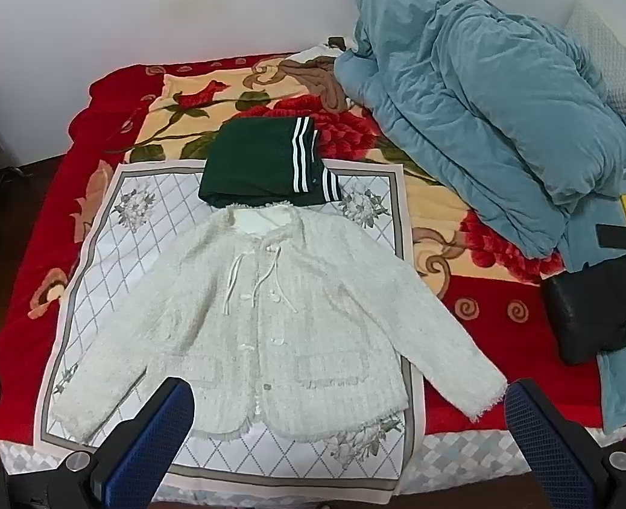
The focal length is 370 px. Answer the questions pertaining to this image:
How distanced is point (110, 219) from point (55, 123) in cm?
105.0

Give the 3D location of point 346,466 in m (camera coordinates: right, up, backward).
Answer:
(0.053, -0.374, -0.584)

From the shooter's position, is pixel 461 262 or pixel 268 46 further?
pixel 268 46

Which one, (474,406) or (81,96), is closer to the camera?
(474,406)

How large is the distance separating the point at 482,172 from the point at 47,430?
1172 millimetres

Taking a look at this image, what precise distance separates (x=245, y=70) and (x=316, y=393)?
1110 mm

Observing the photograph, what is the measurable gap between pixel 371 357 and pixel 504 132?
0.58m

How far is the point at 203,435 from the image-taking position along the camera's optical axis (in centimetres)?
60.1

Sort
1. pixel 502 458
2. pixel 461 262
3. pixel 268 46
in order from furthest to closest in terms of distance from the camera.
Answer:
pixel 268 46, pixel 461 262, pixel 502 458

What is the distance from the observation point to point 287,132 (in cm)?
92.3

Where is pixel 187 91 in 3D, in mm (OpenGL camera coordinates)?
(-447, 567, -1169)

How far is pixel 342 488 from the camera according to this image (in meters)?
0.57

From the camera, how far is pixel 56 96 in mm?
1299

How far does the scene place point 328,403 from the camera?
0.63 m

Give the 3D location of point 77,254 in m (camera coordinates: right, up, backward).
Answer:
(-0.622, 0.009, -0.843)

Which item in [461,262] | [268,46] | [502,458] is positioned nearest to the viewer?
[502,458]

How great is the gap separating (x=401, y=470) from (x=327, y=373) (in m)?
0.23

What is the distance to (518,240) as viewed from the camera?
32.15 inches

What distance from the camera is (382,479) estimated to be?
1.886 feet

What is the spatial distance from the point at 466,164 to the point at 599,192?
1.280 ft

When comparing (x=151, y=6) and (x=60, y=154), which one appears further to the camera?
(x=60, y=154)

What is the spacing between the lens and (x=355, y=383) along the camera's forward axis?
65.5cm

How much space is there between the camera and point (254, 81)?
3.874 ft
